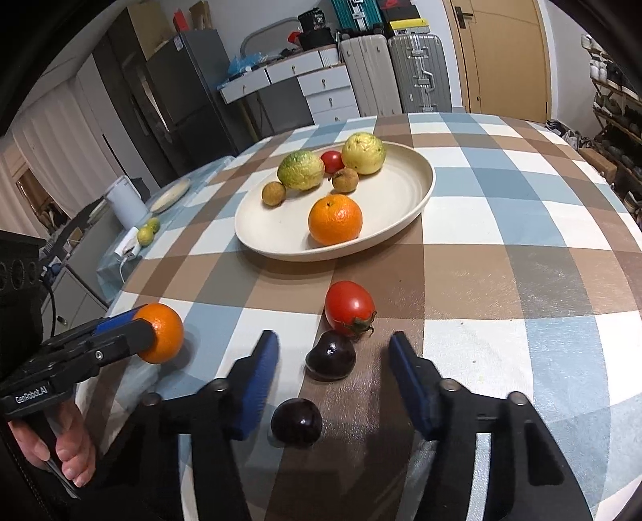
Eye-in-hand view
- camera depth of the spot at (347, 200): 18 centimeters.
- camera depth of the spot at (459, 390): 7 centimeters.
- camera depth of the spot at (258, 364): 9 centimeters.
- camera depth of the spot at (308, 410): 11 centimeters.
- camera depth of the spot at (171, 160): 197 centimeters.
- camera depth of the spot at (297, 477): 10 centimeters.
